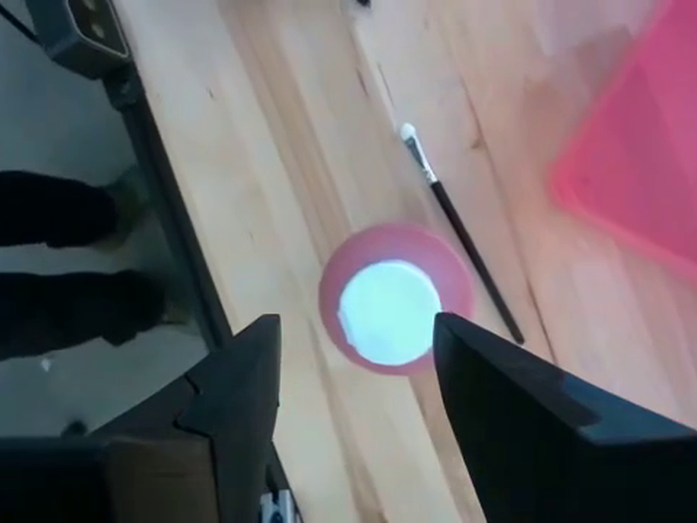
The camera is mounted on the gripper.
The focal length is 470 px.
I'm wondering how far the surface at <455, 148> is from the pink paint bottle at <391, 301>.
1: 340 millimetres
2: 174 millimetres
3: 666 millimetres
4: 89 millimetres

2

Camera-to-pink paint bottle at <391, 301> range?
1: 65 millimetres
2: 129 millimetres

2

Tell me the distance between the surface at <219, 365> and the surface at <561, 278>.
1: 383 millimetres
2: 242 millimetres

2

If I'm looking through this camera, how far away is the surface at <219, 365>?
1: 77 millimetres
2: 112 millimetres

1

